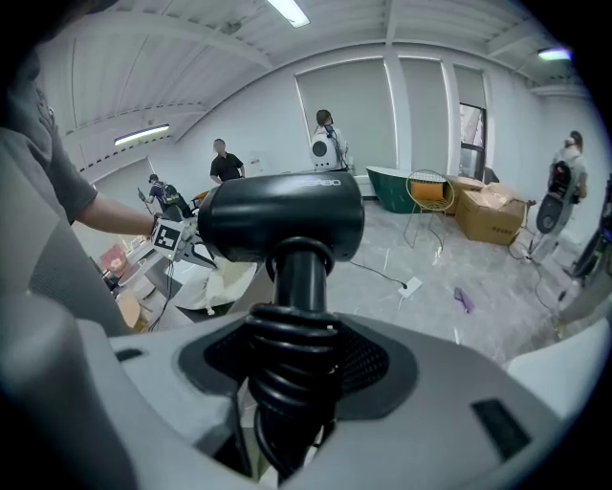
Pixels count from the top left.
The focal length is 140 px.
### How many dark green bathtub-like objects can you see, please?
There is one dark green bathtub-like object.

### What depth does the camera see the spot at x=282, y=221 at? Measure in metres. Just the number.
0.10

### Tell me: the spot at pixel x=408, y=303 or the spot at pixel x=287, y=166, which is nearer the camera?
spot at pixel x=408, y=303

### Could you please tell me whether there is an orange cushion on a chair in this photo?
Yes, there is an orange cushion on a chair.

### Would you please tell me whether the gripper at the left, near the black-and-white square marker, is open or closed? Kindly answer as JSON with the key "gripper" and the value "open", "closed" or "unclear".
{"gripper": "open"}

### Tell me the distance between the spot at pixel x=296, y=216 and the spot at x=282, y=221. Measure in metres. Just the number.
0.01

